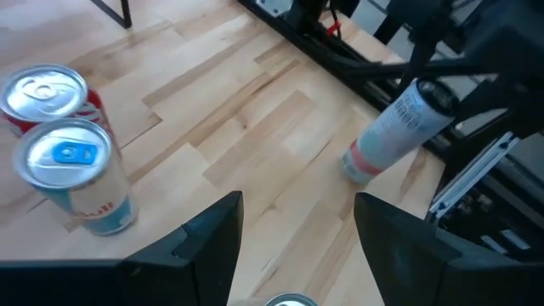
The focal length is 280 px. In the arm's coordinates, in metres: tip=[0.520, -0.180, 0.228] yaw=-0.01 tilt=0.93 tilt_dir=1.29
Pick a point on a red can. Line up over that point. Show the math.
Red can: at (48, 94)
Spot straight below the gripper: (212, 274)
Offset right in the image: about -0.153 m
Offset up in the image: about 0.102 m
Image right, in the arm's axes = (cos(yaw), sin(yaw)) = (cos(-0.01), sin(-0.01)) = (1.000, -0.010)
Image up, in the arm's axes = (-sin(yaw), cos(yaw)) = (0.010, 1.000)
Move = offset right * image right + offset up * image up = -0.153 * (1.000, -0.010) + 0.102 * (0.010, 1.000) = (-0.152, 0.104) m
New position = tip + move = (0.520, -0.180) + (-0.152, 0.104) = (0.368, -0.076) m
Distance to move = sqrt((-0.152)^2 + 0.104^2) = 0.184 m
Lined up before the move (within 0.02 m)? 0.184 >= 0.02, so no
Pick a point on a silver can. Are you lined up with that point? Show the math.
Silver can: at (66, 162)
Spot straight below the gripper: (212, 274)
Offset right in the image: about -0.118 m
Offset up in the image: about 0.046 m
Image right, in the arm's axes = (cos(yaw), sin(yaw)) = (cos(-0.01), sin(-0.01)) = (1.000, -0.010)
Image up, in the arm's axes = (-sin(yaw), cos(yaw)) = (0.010, 1.000)
Move = offset right * image right + offset up * image up = -0.118 * (1.000, -0.010) + 0.046 * (0.010, 1.000) = (-0.118, 0.047) m
New position = tip + move = (0.520, -0.180) + (-0.118, 0.047) = (0.402, -0.133) m
Distance to move = sqrt((-0.118)^2 + 0.047^2) = 0.127 m
Lined up (within 0.02 m)? 0.127 >= 0.02, so no
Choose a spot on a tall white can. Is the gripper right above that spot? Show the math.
Tall white can: at (422, 111)
Spot straight below the gripper: (212, 274)
Offset right in the image: about 0.170 m
Offset up in the image: about 0.141 m
Image right, in the arm's axes = (cos(yaw), sin(yaw)) = (cos(-0.01), sin(-0.01)) = (1.000, -0.010)
Image up, in the arm's axes = (-sin(yaw), cos(yaw)) = (0.010, 1.000)
Move = offset right * image right + offset up * image up = 0.170 * (1.000, -0.010) + 0.141 * (0.010, 1.000) = (0.171, 0.139) m
New position = tip + move = (0.520, -0.180) + (0.171, 0.139) = (0.691, -0.041) m
Distance to move = sqrt(0.171^2 + 0.139^2) = 0.220 m
Lined up (within 0.02 m)? 0.220 >= 0.02, so no
